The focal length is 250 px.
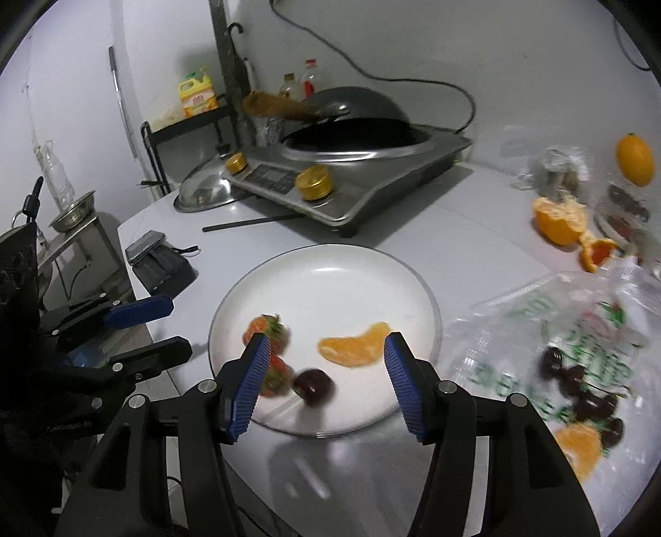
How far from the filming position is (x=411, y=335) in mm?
187

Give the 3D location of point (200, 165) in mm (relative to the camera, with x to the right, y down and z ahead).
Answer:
(-321, -267, 553)

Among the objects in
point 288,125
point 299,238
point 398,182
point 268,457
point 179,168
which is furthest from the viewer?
point 179,168

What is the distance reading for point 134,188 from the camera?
3.301ft

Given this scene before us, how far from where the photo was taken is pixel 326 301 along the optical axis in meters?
0.238

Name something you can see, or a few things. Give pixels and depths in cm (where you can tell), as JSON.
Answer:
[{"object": "orange segment", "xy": [578, 450]}, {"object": "whole strawberry", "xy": [267, 331]}, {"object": "cut strawberry", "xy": [277, 378], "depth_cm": 16.1}, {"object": "white plate", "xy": [331, 289], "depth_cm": 24.7}, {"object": "clear plastic bag", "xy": [558, 331]}, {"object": "dark cherry", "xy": [314, 386], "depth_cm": 15.6}]

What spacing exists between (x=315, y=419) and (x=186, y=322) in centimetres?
18.6

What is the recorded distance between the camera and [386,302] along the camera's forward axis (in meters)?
0.223

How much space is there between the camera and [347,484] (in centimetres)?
12.1

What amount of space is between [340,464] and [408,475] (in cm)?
4.6

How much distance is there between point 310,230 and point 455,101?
48.2cm

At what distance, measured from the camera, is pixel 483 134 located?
0.450 metres

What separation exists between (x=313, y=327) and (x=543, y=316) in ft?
0.651

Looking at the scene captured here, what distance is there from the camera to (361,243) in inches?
12.39

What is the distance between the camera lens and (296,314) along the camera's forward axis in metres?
0.230

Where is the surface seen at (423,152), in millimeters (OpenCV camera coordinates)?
(141, -173, 326)

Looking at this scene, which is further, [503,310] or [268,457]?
[503,310]

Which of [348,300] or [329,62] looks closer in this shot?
[348,300]
